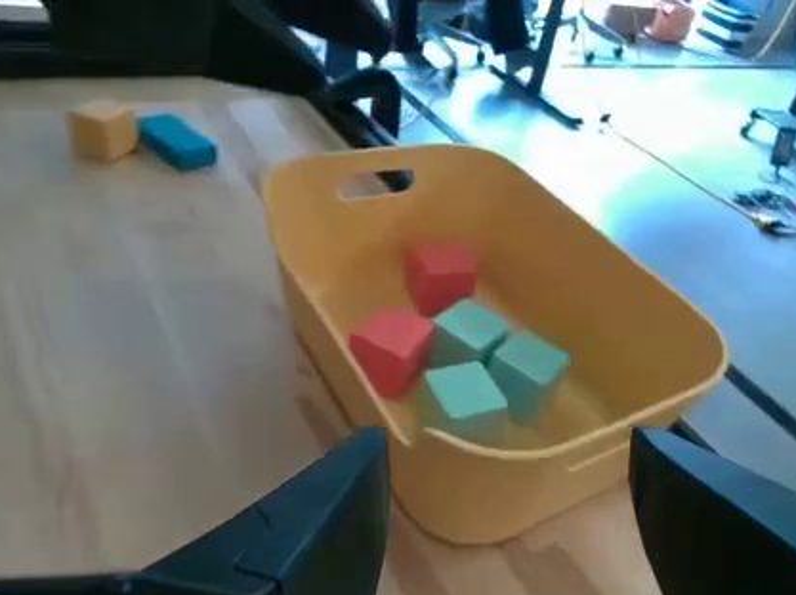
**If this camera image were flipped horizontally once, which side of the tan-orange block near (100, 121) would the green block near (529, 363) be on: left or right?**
Left.

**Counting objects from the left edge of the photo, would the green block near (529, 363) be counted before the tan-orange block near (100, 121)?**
No.

